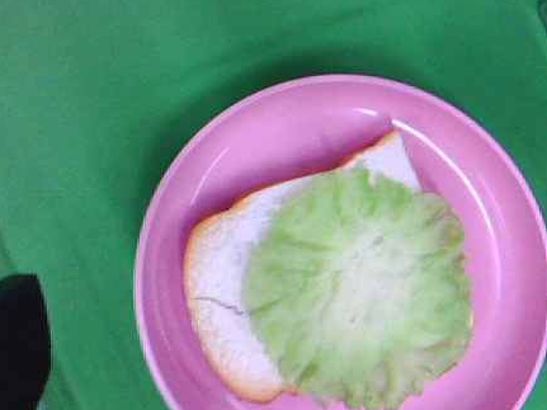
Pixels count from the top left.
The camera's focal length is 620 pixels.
What direction, left or right, puts the gripper in line with the bread seen at (221, 241)? Reply in plain English.
=> Left, as far as I can tell.
What's the depth to the bread seen at (221, 241) in inches? Reply in plain English.
=> I'd say 12.2 in.
